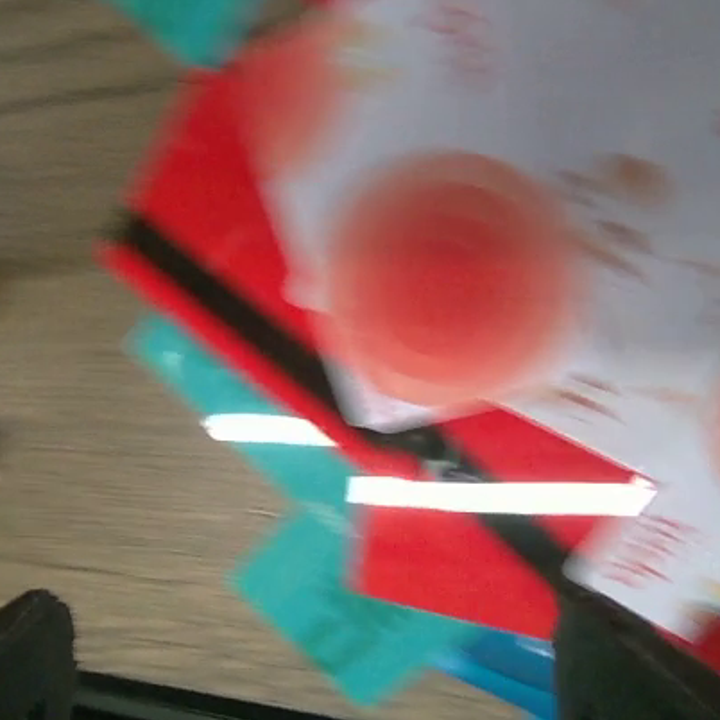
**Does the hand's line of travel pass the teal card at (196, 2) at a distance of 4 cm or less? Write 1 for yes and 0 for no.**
0

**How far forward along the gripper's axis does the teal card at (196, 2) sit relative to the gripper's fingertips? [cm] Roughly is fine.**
Estimated 10 cm.

